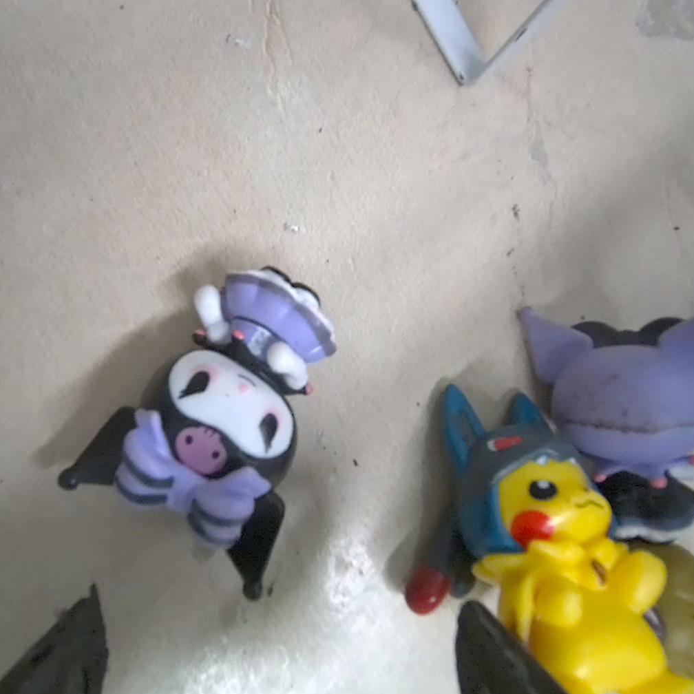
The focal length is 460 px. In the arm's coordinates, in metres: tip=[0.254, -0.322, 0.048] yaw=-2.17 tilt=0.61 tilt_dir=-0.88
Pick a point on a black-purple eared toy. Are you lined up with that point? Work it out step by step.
Black-purple eared toy: pixel (212, 432)
Spot straight below the gripper: (254, 579)
Offset right in the image ≈ -0.014 m
Offset up in the image ≈ 0.038 m
Image right, in the arm's axes = (cos(yaw), sin(yaw)) = (cos(-2.17), sin(-2.17)) = (-0.564, -0.826)
Image up, in the arm's axes = (-sin(yaw), cos(yaw)) = (0.826, -0.564)
Move = offset right × image right + offset up × image up = -0.014 × (-0.564, -0.826) + 0.038 × (0.826, -0.564) = (0.039, -0.010) m
Goal = tip + move = (0.254, -0.322) + (0.039, -0.010) = (0.293, -0.332) m
Length of the move = √(0.039² + (-0.010)²) = 0.040 m
Lined up (within 0.02 m)? 0.040 ≥ 0.02, so no
